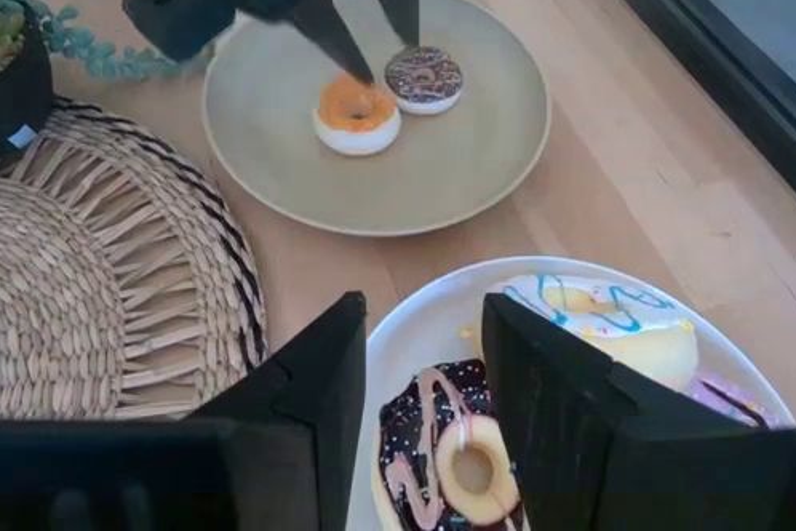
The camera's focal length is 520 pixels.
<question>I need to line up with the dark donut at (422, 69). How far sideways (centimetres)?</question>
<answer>right 2.2</answer>
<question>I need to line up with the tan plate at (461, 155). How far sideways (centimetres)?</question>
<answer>right 4.2</answer>
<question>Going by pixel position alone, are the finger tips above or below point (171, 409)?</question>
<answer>above</answer>
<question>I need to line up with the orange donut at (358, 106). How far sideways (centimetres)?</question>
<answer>left 1.6</answer>
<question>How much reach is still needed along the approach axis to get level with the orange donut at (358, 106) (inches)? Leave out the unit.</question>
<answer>8.0</answer>
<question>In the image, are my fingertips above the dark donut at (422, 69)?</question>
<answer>no</answer>
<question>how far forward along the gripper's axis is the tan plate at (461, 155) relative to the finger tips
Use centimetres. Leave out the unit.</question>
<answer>20.0</answer>
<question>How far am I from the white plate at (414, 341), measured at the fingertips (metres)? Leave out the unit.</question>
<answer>0.127</answer>
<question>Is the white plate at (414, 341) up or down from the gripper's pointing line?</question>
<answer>down</answer>
